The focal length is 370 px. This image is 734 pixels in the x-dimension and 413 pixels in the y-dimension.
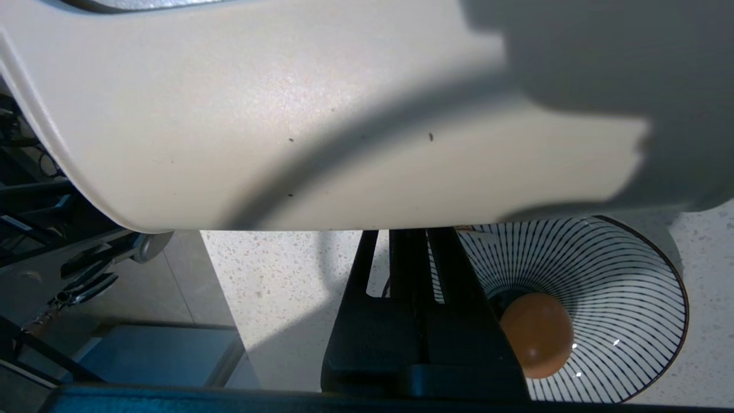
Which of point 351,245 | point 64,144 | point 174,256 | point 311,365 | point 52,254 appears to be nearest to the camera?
point 64,144

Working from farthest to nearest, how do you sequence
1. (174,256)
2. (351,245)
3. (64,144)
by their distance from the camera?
(174,256), (351,245), (64,144)

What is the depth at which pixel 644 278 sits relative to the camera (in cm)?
20.4

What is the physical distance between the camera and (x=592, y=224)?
0.647 ft

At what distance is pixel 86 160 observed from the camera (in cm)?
6.2

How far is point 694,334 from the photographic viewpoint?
0.787ft

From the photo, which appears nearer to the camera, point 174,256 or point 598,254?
point 598,254

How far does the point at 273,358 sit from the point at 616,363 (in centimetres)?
27.3

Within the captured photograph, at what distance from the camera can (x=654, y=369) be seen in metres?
0.220

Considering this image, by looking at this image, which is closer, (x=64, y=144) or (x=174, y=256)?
(x=64, y=144)

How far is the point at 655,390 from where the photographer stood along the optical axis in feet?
0.866

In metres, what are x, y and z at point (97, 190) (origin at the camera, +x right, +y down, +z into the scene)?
(-0.047, -0.003, 0.065)

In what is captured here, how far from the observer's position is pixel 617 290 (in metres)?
0.213

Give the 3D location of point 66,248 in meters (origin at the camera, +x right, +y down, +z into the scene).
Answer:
(-0.501, 0.069, 0.613)

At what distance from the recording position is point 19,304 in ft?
1.790

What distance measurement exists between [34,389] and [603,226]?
0.509m

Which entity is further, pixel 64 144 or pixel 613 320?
pixel 613 320

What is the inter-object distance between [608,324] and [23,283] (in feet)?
2.412

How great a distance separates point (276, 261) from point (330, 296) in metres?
0.050

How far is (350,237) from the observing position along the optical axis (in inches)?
10.26

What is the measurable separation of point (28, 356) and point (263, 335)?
281mm

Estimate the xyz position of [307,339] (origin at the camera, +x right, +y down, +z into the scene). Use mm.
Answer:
(-52, 115, 321)

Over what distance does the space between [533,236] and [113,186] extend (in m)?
0.200
